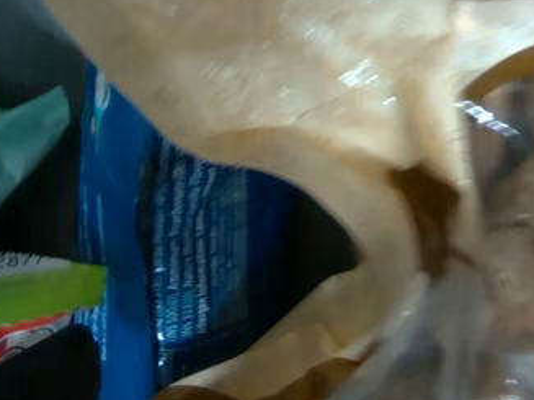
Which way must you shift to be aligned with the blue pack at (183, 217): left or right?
Left.
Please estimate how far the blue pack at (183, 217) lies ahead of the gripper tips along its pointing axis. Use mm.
19 millimetres.
